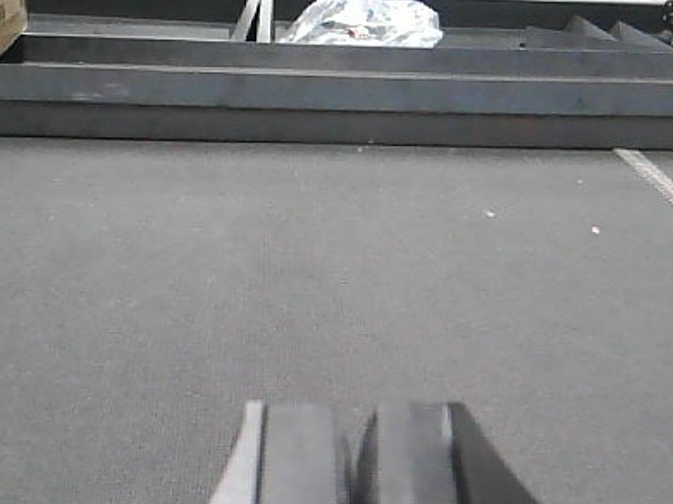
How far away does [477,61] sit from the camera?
1.12m

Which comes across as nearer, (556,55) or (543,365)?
(543,365)

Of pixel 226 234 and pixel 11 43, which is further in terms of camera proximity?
pixel 11 43

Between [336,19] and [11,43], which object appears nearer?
[11,43]

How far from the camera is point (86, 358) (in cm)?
55.8

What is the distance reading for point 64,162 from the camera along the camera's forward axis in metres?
0.84

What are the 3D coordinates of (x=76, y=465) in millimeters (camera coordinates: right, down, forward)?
(-141, 116, 472)

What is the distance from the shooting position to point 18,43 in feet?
3.56

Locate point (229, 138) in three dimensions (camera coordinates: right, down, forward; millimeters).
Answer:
(-113, -120, 906)

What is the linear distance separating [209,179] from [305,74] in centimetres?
15.5

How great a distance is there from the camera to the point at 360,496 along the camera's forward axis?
96 mm

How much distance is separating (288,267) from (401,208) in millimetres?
150

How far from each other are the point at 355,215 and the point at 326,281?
0.388ft

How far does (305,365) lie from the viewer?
558mm

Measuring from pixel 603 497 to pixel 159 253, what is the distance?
384 mm

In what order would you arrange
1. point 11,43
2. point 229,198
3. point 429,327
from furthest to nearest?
point 11,43 > point 229,198 > point 429,327

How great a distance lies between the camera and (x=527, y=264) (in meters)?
0.69

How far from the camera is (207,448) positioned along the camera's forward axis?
1.593 feet

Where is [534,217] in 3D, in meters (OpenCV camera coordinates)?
(0.178, -0.031, 0.769)

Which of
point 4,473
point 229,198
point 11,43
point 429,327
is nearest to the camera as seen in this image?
point 4,473

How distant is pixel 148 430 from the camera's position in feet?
1.63

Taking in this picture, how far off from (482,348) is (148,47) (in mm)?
713

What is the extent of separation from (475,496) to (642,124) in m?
0.90
